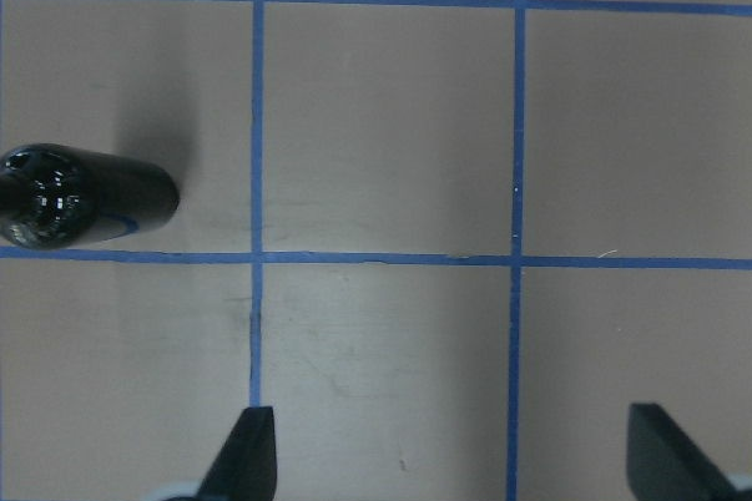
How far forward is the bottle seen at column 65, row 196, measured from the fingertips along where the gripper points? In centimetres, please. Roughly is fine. Estimated 22 centimetres.
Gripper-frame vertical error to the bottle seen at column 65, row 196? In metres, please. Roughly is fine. Move the gripper 0.04 metres up.
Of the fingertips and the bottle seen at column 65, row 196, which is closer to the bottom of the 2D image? The fingertips are closer to the bottom edge than the bottle seen at column 65, row 196.
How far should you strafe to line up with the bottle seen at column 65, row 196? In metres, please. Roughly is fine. About 0.23 metres left, I think.
